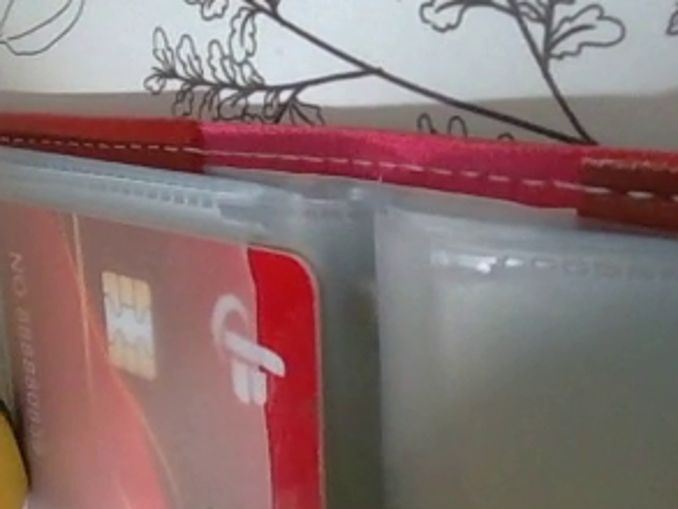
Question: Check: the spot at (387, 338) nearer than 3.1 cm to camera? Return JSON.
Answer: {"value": false}

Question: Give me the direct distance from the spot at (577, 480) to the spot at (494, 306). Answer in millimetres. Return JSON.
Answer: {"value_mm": 15}

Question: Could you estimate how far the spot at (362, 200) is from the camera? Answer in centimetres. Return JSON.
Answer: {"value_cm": 7.9}

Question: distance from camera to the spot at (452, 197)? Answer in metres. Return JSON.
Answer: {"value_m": 0.075}

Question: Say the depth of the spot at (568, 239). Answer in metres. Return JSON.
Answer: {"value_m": 0.067}

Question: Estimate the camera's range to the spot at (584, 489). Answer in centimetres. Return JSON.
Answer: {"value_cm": 6.9}

